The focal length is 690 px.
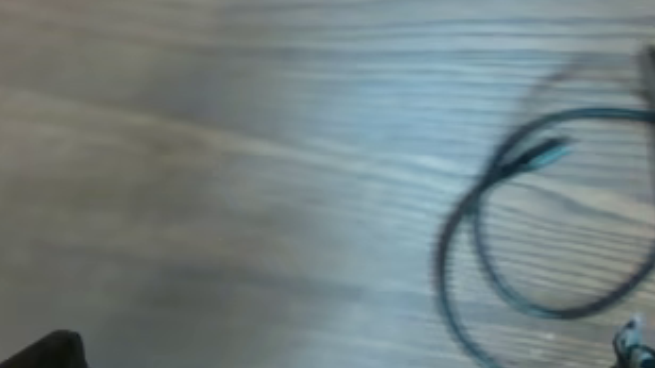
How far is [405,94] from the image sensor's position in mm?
368

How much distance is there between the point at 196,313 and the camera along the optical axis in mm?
366

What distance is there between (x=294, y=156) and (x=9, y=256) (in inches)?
6.00

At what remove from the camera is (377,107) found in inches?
14.48

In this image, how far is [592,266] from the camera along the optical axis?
1.238ft

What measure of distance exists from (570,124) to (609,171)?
34 millimetres

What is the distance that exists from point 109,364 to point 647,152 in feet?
1.016

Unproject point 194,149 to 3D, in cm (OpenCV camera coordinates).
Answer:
(-6.9, -1.8, 36.3)

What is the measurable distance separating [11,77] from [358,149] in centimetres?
18.2

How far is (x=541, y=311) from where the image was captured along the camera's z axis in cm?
37.6

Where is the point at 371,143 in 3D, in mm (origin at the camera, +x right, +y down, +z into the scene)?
(24, -22, 368)

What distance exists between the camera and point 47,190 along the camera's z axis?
36.0cm

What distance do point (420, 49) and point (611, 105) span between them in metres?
0.112

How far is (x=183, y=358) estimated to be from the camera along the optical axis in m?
0.367

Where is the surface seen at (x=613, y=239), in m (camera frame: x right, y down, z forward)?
(0.158, 0.030, 0.377)

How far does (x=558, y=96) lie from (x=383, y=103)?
0.097m

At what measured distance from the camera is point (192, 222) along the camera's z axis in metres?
0.365

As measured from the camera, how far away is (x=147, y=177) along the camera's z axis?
36.3 cm
